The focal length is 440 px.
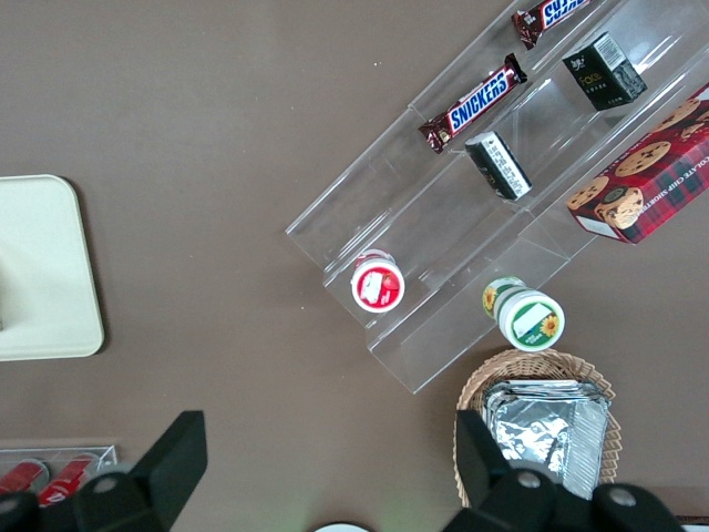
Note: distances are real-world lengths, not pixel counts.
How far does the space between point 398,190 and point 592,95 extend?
0.794 ft

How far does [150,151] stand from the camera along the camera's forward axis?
0.573 m

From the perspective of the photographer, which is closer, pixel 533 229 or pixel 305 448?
pixel 533 229

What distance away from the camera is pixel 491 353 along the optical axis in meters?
0.651

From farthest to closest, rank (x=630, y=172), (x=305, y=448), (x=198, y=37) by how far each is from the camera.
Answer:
(x=305, y=448) > (x=198, y=37) > (x=630, y=172)

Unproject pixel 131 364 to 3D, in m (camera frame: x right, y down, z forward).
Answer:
(-0.336, 0.148, 0.645)

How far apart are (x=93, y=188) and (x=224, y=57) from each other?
0.802ft

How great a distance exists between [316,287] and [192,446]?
0.490 meters

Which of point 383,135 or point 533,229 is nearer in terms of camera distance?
point 533,229

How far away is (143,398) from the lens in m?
0.659

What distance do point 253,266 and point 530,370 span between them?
41.7cm

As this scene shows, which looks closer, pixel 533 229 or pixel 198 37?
pixel 533 229

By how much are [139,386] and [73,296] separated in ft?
0.519

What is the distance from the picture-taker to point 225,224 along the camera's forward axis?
0.596m

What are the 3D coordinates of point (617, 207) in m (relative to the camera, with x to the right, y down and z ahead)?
(0.212, -0.045, 0.365)

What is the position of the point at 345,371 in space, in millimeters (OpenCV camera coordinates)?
(-24, 160, 645)

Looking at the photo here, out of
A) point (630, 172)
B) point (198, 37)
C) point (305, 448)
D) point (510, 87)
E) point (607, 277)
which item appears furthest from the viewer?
point (305, 448)

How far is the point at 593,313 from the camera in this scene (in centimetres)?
63.0

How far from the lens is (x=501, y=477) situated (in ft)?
0.339

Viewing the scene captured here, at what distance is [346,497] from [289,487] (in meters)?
0.090

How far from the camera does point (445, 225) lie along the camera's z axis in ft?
1.966

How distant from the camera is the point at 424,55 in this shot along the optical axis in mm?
550

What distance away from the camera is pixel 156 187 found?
584 millimetres
